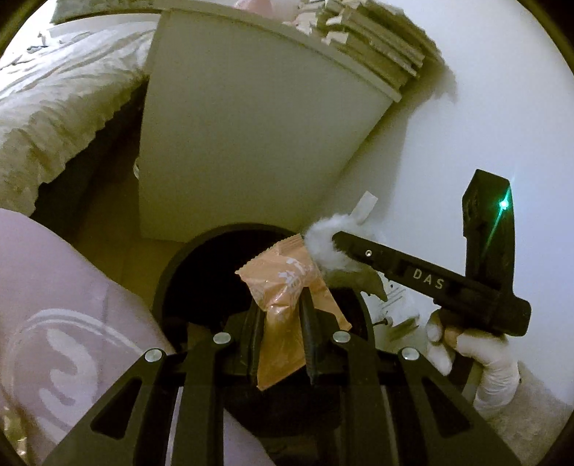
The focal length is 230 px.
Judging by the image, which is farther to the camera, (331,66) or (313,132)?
(313,132)

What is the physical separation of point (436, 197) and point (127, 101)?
115.1 cm

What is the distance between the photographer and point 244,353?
7.4 cm

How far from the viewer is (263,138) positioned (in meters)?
0.520

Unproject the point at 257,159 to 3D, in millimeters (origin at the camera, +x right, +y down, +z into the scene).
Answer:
(-78, -195, 570)

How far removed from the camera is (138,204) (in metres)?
0.752

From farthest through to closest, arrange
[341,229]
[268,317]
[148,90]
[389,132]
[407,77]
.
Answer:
[389,132]
[407,77]
[148,90]
[341,229]
[268,317]

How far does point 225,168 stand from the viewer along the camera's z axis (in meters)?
0.568

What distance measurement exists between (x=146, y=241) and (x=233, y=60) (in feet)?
2.117

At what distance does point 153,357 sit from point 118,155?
1.179m

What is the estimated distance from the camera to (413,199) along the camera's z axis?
1.594ft

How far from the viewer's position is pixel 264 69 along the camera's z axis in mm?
373

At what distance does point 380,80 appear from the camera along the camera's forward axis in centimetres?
41.4

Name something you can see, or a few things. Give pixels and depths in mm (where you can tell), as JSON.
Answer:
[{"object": "dark round trash bin", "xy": [178, 267], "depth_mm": 212}, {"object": "lilac round table", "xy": [61, 318]}, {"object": "white cabinet", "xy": [243, 136], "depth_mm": 503}, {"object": "orange snack wrapper", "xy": [285, 289], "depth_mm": 117}]

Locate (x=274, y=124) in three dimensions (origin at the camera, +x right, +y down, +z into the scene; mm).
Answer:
(-29, -260, 496)

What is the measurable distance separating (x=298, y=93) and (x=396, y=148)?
293mm

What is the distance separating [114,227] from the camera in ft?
2.116

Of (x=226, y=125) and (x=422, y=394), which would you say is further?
(x=226, y=125)
